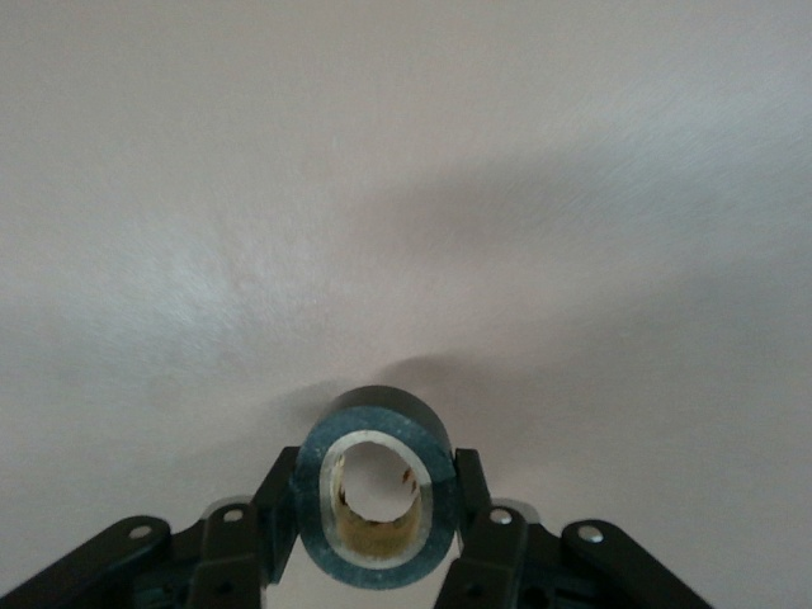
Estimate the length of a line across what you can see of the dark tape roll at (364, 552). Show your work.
Actual span ≈ 4.5 cm
Edge pixels: (296, 497), (455, 478)
Apparent span = √((455 - 296)² + (497 - 478)²) = 160 px
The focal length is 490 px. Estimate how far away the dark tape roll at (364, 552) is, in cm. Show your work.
Depth = focal length · actual span / apparent span = 490 · 4.5 / 160 = 13.8 cm
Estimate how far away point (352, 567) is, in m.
0.14
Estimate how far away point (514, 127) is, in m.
0.17
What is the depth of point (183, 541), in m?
0.11
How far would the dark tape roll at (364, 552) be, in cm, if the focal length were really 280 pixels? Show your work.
Depth = focal length · actual span / apparent span = 280 · 4.5 / 160 = 7.9 cm
